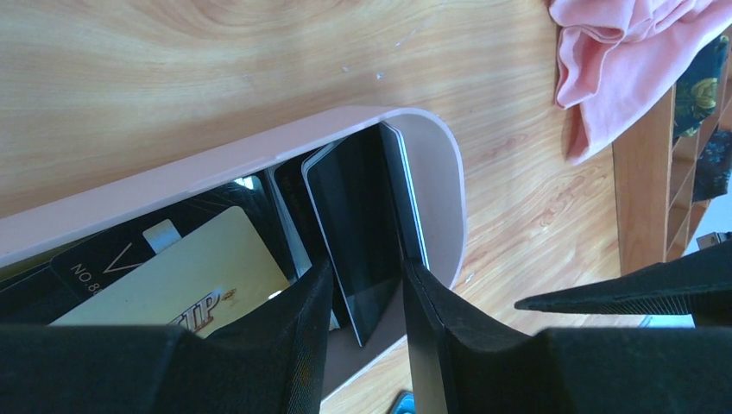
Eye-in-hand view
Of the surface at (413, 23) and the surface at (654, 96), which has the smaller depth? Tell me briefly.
the surface at (413, 23)

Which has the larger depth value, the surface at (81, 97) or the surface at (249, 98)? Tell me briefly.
Probably the surface at (249, 98).

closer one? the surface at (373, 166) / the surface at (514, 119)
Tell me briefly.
Looks like the surface at (373, 166).

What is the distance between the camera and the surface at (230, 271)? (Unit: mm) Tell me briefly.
Depth: 121 mm.

